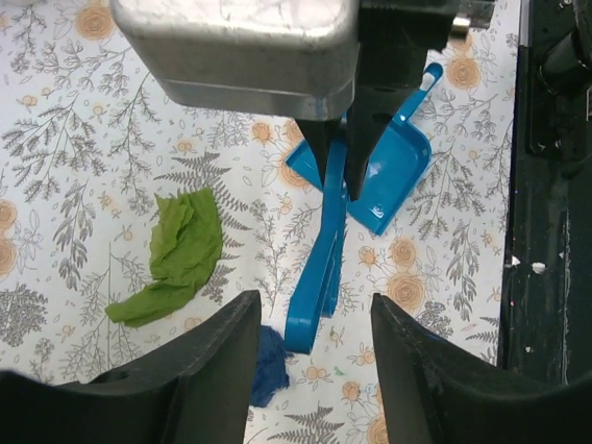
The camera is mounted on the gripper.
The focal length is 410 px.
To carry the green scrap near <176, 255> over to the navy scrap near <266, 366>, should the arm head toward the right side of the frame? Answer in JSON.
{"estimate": "yes"}
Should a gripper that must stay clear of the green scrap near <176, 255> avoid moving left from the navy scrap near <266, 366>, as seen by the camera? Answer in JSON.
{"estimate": "yes"}
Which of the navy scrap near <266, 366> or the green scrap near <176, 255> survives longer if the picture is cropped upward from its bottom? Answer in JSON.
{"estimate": "the green scrap"}
